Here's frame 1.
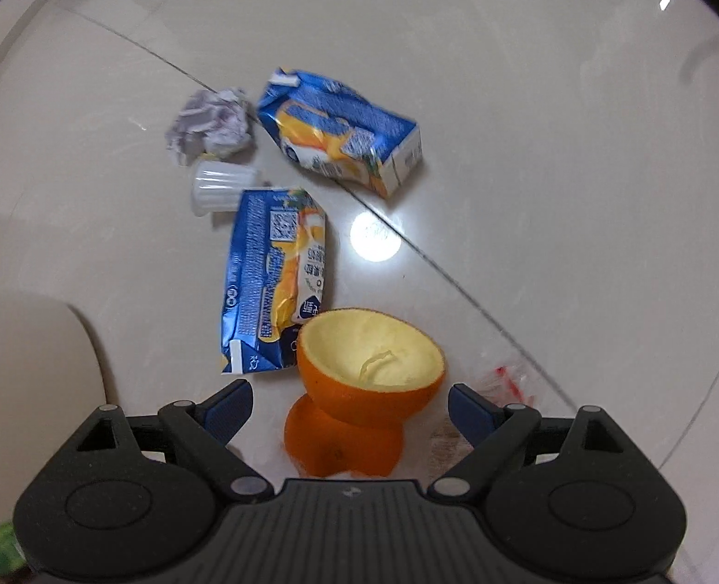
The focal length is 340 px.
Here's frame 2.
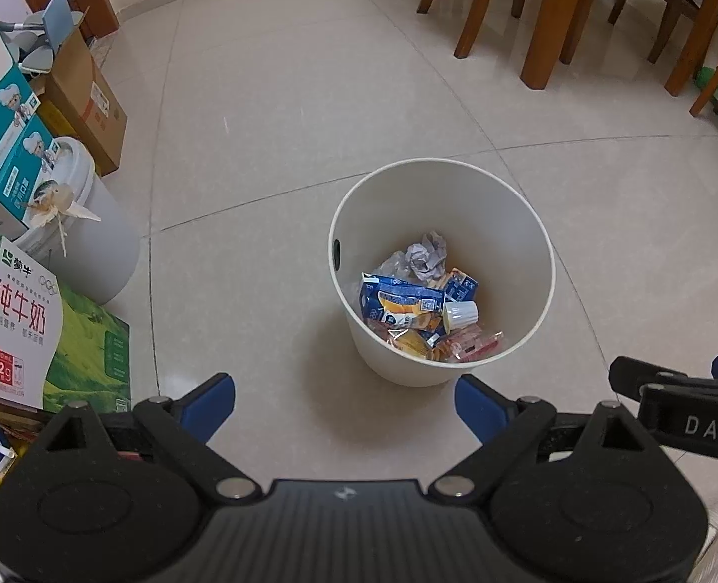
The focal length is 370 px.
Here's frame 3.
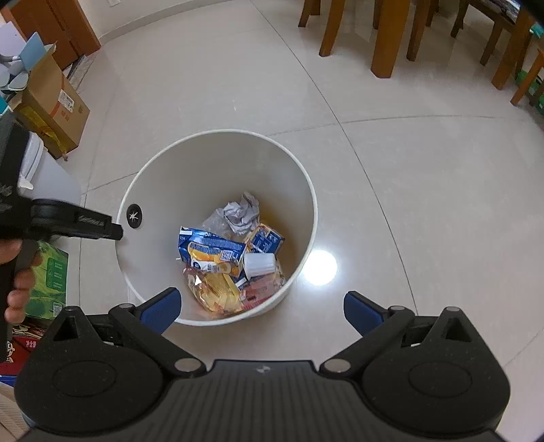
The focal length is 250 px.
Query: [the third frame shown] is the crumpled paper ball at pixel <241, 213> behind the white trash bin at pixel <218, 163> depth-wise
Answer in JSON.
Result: {"value": true}
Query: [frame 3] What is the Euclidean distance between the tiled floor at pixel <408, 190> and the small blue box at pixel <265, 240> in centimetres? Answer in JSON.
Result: {"value_cm": 37.3}
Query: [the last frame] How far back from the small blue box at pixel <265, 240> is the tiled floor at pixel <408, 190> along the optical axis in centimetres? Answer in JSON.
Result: {"value_cm": 12.6}
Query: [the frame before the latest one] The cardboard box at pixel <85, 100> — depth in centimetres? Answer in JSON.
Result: {"value_cm": 59.1}
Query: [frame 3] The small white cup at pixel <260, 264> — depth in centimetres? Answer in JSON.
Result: {"value_cm": 36.4}
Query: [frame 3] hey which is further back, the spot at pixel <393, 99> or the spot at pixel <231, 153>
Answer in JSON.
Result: {"value": "spot at pixel <393, 99>"}
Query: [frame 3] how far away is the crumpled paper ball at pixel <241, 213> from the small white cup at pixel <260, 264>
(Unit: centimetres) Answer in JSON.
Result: {"value_cm": 9.1}
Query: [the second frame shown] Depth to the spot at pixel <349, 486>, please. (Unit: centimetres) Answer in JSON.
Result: {"value_cm": 6.0}
